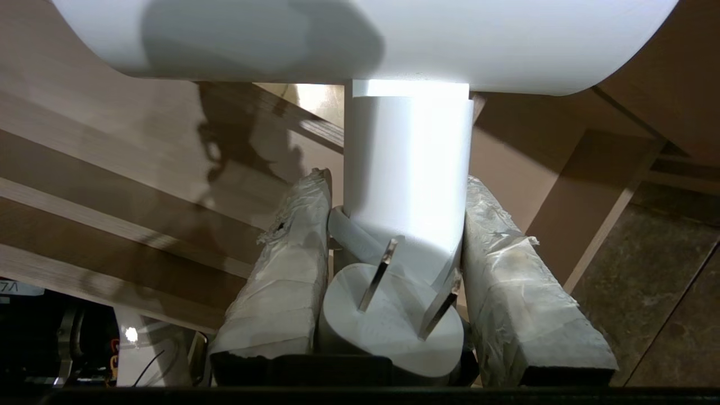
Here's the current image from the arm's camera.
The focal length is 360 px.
[INFO] viewer distance to the surface at (139, 92): 375mm.
[INFO] the surface at (559, 113) observed depth: 577mm.
[INFO] farther of the surface at (675, 170) and the surface at (564, 243): The surface at (564, 243).
[INFO] camera-to-surface at (73, 145) distance: 367mm.
[INFO] the surface at (29, 97) range from camera: 346mm.
[INFO] viewer distance to the surface at (609, 144): 535mm.
[INFO] the surface at (609, 144) to the surface at (675, 170) dist: 91mm.
